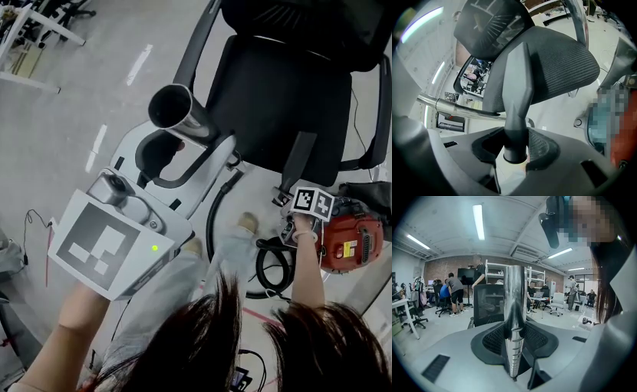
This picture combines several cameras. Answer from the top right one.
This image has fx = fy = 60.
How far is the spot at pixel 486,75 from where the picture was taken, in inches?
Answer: Approx. 119.5 inches
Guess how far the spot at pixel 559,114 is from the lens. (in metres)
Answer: Approx. 0.426 metres
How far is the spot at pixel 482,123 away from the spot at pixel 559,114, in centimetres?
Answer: Approx. 236.6 centimetres
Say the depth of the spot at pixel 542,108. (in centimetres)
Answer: Approx. 53.5 centimetres
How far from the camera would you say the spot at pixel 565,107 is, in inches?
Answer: Approx. 15.7 inches
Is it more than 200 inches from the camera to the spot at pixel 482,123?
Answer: No
